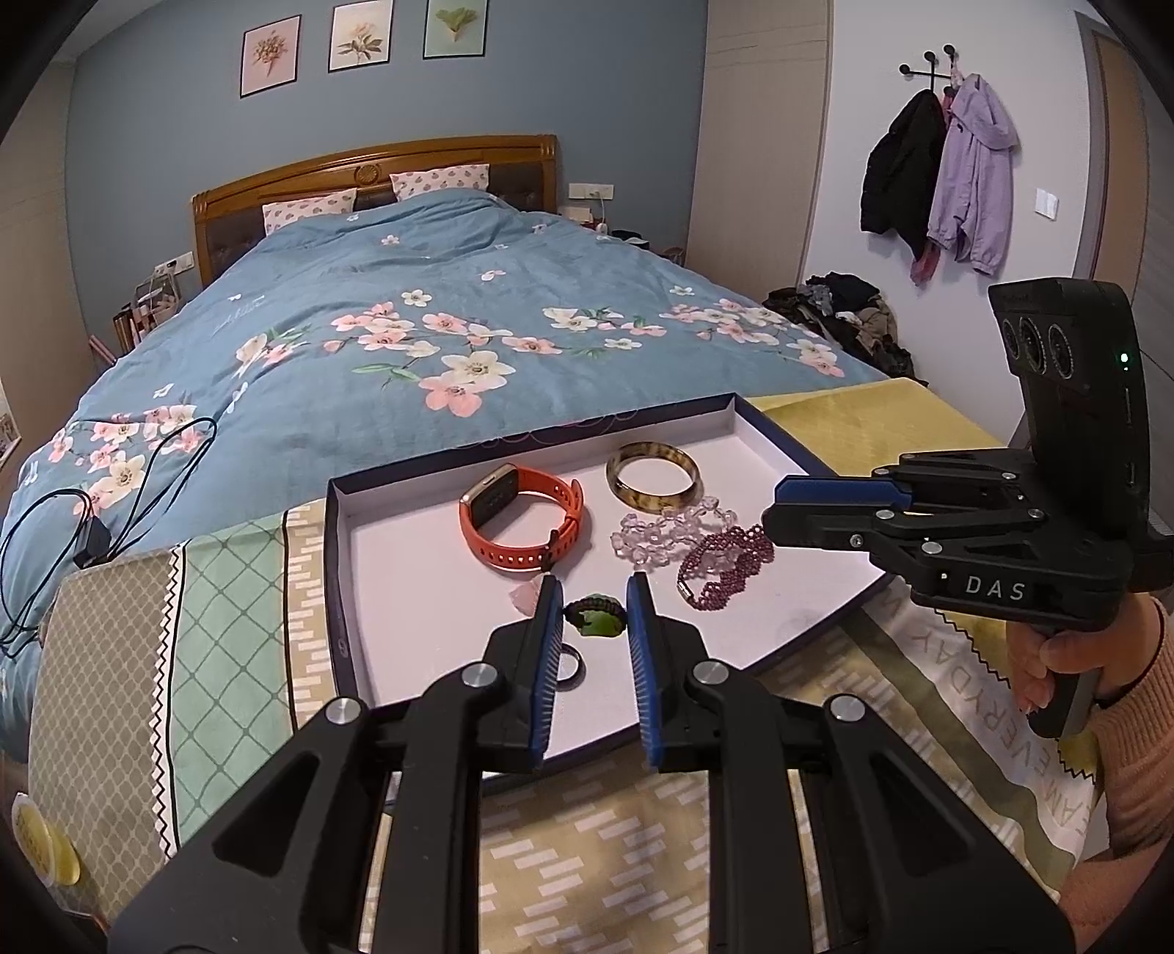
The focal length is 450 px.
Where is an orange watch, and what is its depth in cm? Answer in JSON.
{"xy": [491, 494], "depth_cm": 25.0}
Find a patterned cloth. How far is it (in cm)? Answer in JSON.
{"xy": [593, 856], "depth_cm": 12.4}
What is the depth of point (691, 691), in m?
0.076
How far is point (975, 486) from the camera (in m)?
0.141
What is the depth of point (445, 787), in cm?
5.1
